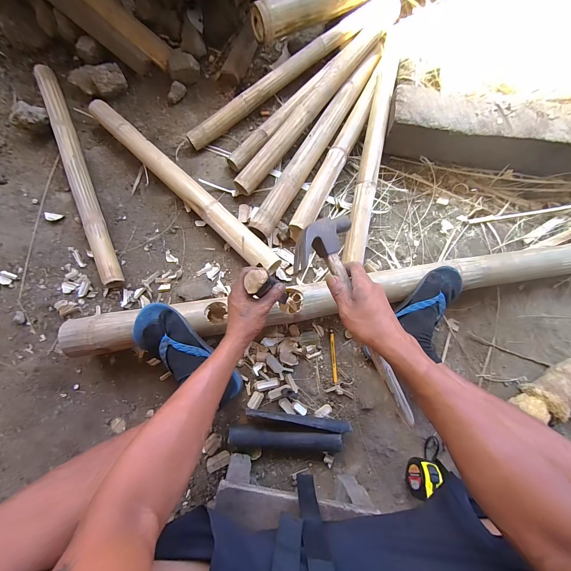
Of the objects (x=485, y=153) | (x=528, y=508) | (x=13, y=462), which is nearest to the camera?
(x=528, y=508)

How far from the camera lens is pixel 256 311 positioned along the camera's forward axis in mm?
431

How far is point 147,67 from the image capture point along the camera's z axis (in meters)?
0.776

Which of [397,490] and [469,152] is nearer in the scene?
[397,490]

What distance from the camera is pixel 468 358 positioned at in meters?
0.671

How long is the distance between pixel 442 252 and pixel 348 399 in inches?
17.76

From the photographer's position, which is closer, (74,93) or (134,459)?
(134,459)

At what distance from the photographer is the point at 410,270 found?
1.937 feet

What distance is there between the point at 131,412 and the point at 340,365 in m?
0.482

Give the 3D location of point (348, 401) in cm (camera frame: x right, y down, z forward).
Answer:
(14.5, 26.8, 61.0)

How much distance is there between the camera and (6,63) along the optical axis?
0.786 metres

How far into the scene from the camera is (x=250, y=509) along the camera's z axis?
17.89 inches

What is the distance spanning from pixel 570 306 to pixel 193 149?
3.637 feet

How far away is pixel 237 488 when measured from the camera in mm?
456

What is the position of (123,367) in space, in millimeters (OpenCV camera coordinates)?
(-364, 185, 596)

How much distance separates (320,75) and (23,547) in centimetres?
98.6

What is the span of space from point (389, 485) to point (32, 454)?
2.534 ft

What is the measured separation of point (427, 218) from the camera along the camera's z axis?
0.731 metres

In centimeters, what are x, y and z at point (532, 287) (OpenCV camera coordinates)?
(65.3, 0.6, 70.1)

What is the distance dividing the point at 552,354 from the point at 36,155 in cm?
149.1

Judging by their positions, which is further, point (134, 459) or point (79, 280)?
point (79, 280)

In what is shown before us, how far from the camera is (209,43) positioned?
0.790m

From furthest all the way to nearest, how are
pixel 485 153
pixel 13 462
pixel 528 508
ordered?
pixel 485 153
pixel 13 462
pixel 528 508
